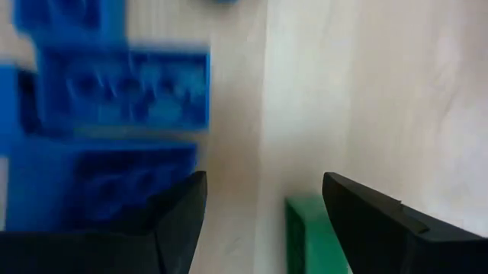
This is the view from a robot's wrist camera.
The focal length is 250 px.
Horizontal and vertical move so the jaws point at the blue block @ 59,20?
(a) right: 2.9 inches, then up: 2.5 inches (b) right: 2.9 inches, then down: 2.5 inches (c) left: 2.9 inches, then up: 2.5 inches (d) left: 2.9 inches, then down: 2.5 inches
(c)
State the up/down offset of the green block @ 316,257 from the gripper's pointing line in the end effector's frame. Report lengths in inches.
down: 0.8 inches
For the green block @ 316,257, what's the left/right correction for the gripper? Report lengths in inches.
right: 0.7 inches
